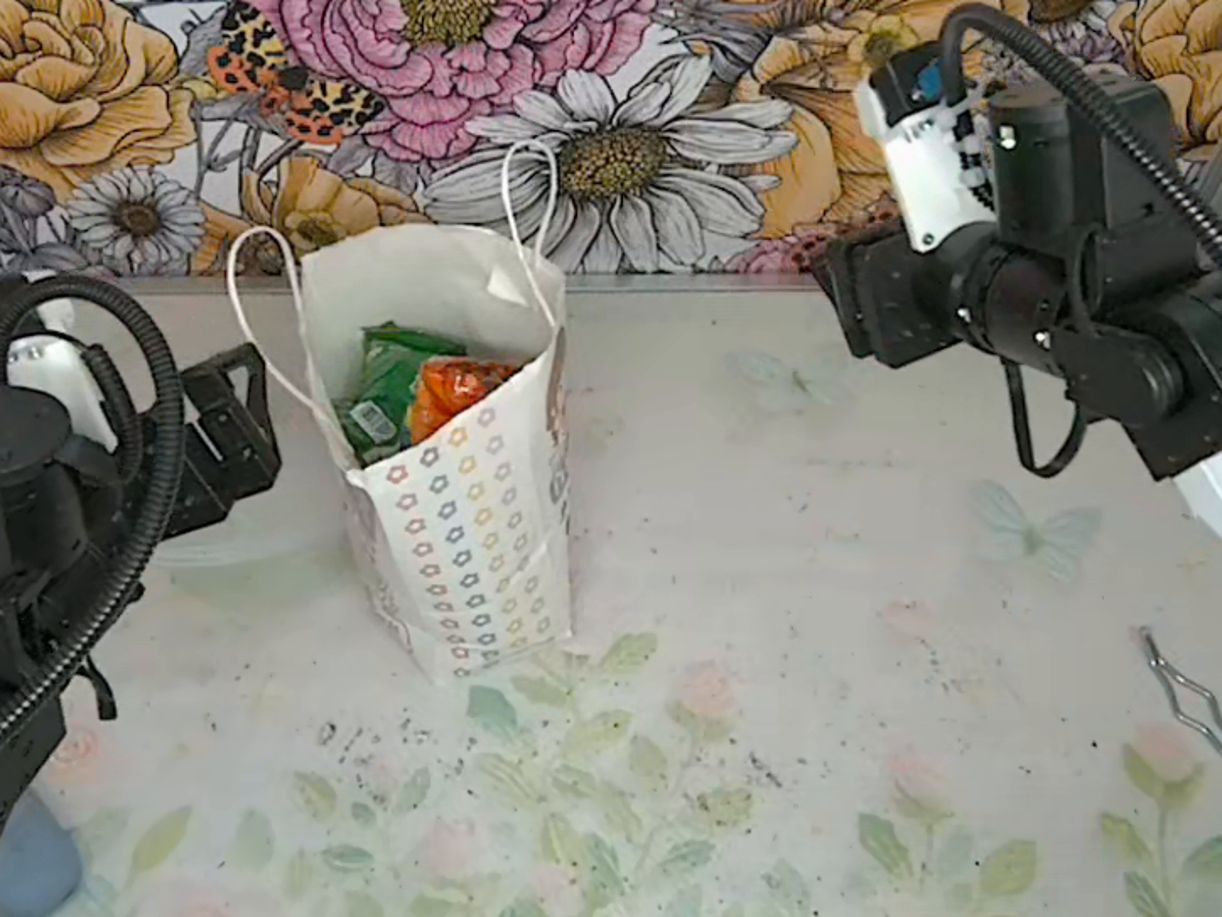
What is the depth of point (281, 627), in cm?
100.4
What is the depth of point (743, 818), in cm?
90.7
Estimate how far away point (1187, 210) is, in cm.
42.3
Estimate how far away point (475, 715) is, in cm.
95.9
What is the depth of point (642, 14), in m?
1.055
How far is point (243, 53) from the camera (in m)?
1.078
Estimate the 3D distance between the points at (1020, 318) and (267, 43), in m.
0.723
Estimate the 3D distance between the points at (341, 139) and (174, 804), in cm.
58.0
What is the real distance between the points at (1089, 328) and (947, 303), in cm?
11.0
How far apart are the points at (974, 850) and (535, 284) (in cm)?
50.0
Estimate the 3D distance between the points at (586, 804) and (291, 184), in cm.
61.9
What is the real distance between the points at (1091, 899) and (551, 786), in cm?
37.4
